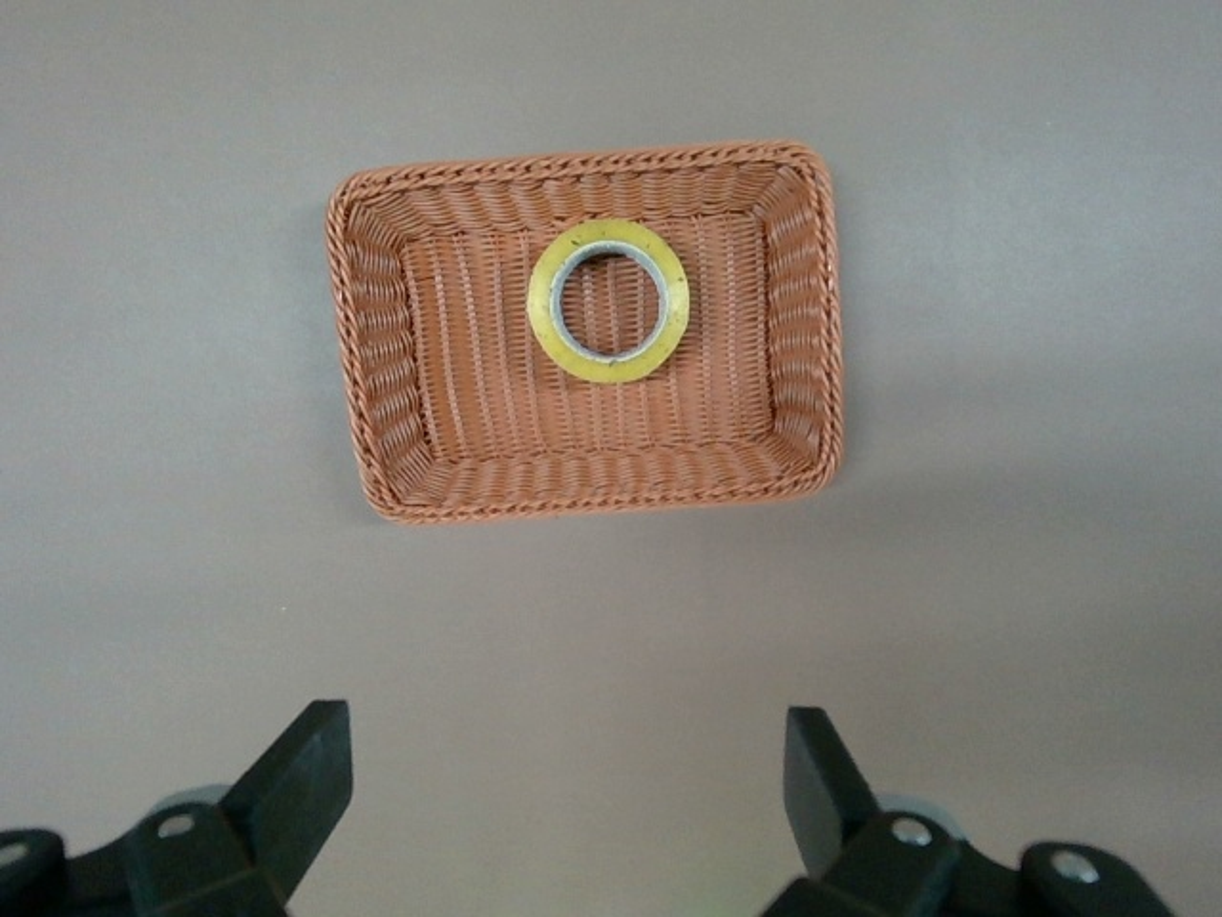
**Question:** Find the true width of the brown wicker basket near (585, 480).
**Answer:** 24.5 cm

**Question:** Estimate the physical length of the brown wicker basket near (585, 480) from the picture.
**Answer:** 35.0 cm

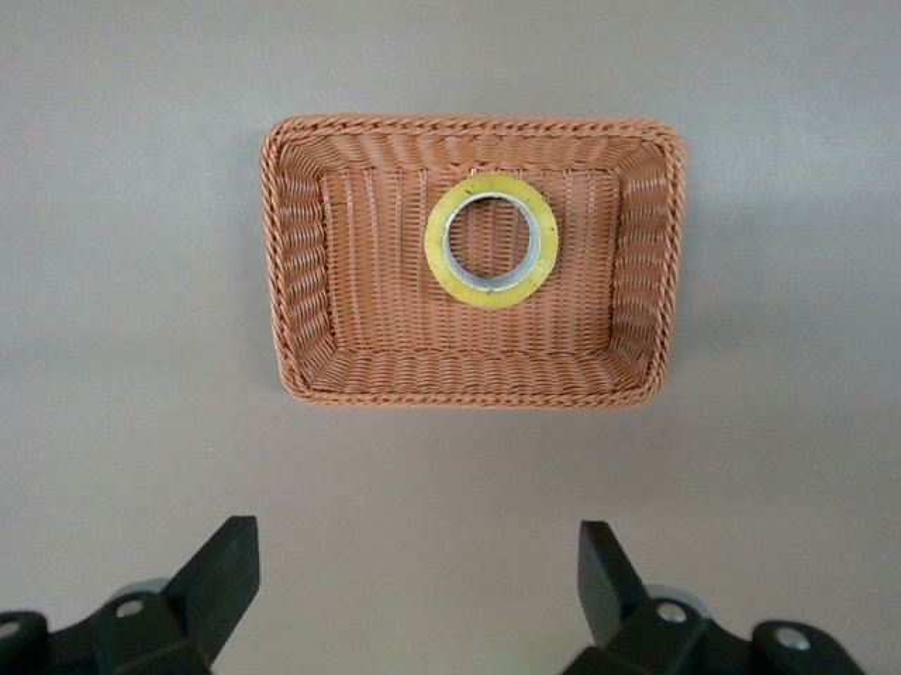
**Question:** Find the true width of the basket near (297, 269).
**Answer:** 24.6 cm

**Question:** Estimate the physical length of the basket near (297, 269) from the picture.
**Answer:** 34.9 cm

